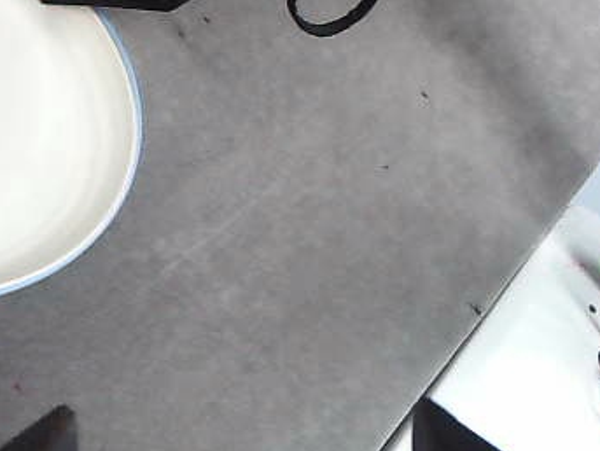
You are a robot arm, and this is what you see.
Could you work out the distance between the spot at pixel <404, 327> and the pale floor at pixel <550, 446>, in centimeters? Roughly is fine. Somewhere around 11 cm.
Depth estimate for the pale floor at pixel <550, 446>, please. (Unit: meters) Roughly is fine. The camera is 0.47 m from the pale floor at pixel <550, 446>.
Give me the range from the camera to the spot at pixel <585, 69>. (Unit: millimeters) Depth: 681 mm.
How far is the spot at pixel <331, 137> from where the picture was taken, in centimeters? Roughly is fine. The spot at pixel <331, 137> sits about 51 cm away.
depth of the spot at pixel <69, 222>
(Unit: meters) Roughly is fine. 0.37 m.
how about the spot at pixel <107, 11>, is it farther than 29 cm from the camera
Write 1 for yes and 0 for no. 1
